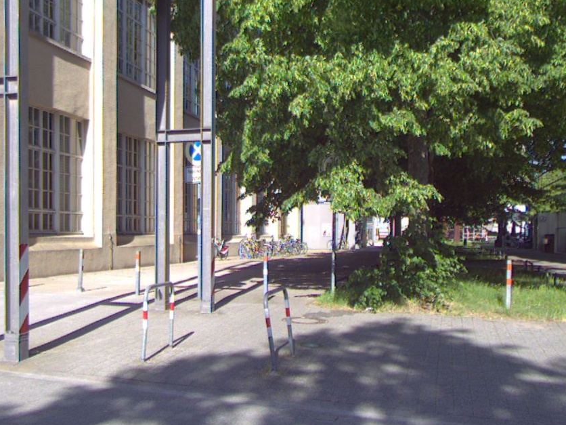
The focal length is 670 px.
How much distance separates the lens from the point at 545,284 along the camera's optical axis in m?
16.5

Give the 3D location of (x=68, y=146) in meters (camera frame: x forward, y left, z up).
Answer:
(20.55, 6.78, 2.00)

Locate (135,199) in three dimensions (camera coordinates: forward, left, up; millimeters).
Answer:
(25180, 5709, 488)

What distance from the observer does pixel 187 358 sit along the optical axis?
24.9ft

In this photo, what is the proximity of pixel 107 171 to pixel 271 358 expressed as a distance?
1542 centimetres

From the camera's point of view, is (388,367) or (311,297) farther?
(311,297)

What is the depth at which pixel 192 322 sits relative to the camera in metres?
9.89

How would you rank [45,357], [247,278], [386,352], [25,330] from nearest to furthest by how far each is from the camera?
1. [45,357]
2. [386,352]
3. [25,330]
4. [247,278]

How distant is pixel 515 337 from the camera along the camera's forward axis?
31.4 feet

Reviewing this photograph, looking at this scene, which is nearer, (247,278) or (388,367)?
(388,367)

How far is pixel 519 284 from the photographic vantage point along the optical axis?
51.6 ft

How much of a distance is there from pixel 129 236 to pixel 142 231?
49.8 inches

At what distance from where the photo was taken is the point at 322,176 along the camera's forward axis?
35.3ft

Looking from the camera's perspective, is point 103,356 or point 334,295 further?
point 334,295

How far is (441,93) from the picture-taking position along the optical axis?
9508 mm

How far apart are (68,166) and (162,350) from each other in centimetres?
1393

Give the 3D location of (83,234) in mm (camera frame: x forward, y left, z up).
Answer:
(20520, 6328, -656)

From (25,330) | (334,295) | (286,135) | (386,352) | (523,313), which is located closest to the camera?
(386,352)

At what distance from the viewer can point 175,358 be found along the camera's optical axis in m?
7.64

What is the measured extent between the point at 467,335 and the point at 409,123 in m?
2.94

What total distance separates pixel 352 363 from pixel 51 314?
16.7ft

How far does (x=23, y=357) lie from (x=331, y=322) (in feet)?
15.3

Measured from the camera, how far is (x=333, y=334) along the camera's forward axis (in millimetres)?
9222
